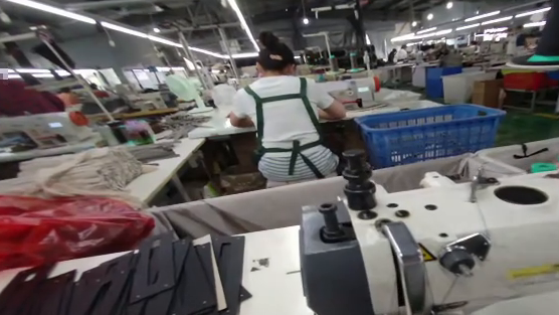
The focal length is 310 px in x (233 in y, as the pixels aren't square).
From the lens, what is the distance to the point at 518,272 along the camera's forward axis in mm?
143

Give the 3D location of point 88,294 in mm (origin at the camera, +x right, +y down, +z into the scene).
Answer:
(-255, 250, 464)

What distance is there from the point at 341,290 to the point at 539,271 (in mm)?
117

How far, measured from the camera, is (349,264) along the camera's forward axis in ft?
0.502

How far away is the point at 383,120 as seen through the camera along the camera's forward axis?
5.729 ft

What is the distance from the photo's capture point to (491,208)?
15.4 cm

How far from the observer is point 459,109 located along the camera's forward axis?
1.743 meters

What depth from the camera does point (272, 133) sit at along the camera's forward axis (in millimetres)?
1535

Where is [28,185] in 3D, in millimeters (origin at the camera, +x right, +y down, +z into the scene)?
(-638, 111, 1002)

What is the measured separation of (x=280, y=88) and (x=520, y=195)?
145.1 cm

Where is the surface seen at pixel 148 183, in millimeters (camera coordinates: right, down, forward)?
(-441, 132, 1234)

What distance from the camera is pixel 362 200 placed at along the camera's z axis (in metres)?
0.182

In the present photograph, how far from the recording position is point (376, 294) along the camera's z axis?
0.156 m

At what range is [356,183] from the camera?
181mm
